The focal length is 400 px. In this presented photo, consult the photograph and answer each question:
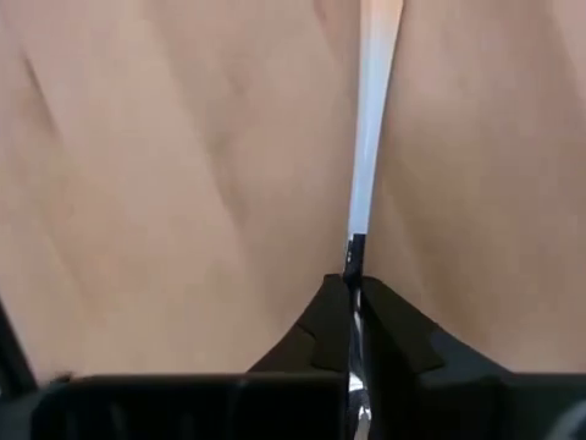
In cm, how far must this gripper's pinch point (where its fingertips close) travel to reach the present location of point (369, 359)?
2.5

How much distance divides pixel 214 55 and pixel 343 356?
70mm

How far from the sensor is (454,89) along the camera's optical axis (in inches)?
3.09

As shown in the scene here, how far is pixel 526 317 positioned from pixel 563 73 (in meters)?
0.049

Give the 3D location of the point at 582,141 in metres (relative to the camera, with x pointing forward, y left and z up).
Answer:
(0.073, -0.057, 0.015)

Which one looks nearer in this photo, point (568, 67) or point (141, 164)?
point (568, 67)

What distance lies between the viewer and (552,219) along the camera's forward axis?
0.250 ft

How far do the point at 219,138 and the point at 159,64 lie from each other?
0.023 metres

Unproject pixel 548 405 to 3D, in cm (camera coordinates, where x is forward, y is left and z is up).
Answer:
(3.4, -2.3, -1.7)

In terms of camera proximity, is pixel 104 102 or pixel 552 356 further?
pixel 104 102

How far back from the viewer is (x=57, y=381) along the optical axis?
0.388ft

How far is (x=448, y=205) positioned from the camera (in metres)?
0.082

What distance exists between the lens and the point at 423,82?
80 millimetres

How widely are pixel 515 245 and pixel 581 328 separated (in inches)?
0.86

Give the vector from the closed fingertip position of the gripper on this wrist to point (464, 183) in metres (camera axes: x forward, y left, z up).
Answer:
(-0.028, -0.018, 0.026)

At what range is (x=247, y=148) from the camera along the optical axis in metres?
0.093

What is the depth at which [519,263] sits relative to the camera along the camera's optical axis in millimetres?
79

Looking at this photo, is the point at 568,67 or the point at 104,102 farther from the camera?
the point at 104,102

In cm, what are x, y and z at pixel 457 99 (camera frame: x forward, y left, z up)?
(7.9, -3.4, 2.5)

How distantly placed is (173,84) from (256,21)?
0.080 feet

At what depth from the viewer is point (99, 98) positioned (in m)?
0.101

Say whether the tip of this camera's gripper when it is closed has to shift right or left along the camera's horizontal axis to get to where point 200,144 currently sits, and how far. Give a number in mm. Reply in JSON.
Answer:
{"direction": "left", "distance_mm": 40}

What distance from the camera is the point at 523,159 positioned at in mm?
76
